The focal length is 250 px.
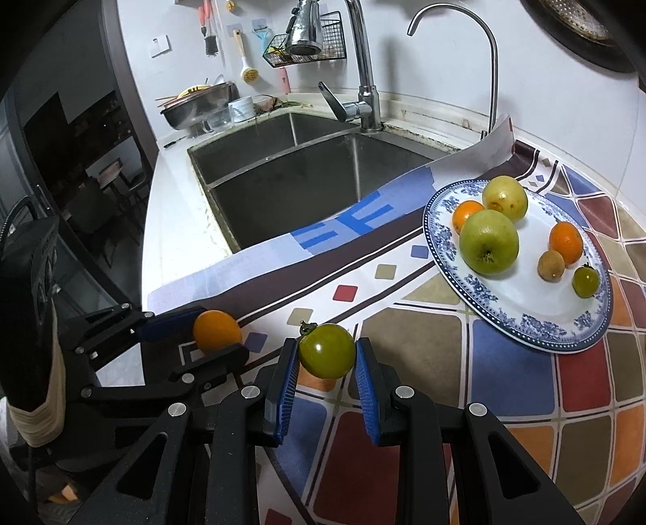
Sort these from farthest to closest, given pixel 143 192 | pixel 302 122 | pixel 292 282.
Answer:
pixel 143 192 → pixel 302 122 → pixel 292 282

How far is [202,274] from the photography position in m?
0.214

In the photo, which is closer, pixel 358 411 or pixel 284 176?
pixel 358 411

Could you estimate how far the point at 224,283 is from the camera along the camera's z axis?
20.6cm

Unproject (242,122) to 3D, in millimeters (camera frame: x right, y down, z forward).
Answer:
(-289, -536, 700)

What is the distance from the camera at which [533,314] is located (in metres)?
0.136

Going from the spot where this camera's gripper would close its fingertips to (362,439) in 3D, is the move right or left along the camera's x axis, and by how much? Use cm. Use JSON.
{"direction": "right", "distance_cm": 1.8}

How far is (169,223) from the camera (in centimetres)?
30.8

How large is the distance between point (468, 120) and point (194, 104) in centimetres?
83.3

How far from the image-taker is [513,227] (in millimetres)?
142

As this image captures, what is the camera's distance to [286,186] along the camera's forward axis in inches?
15.65

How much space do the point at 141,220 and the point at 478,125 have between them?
8.743 feet

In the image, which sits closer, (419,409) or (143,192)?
(419,409)

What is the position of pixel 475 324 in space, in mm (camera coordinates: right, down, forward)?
(102, 32, 147)

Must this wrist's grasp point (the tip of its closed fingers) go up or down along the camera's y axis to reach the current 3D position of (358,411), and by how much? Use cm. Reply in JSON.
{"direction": "down", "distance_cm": 3.9}

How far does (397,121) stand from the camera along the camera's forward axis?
461mm

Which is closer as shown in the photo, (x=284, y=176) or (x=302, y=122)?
(x=284, y=176)

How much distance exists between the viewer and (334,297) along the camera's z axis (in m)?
0.179

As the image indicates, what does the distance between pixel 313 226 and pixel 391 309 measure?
13.6cm

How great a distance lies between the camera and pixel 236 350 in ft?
0.465

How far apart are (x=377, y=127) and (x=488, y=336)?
47.7 centimetres

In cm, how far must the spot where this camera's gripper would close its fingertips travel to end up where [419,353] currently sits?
5.9

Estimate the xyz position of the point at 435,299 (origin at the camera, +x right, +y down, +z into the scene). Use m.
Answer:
(0.078, 0.016, 0.165)

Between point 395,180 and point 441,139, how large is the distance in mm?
221

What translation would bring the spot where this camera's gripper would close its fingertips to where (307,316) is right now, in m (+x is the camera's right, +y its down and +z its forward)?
(-0.014, -0.010, 0.043)

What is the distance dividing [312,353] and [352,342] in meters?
0.019

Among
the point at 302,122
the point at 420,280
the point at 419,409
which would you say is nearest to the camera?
the point at 419,409
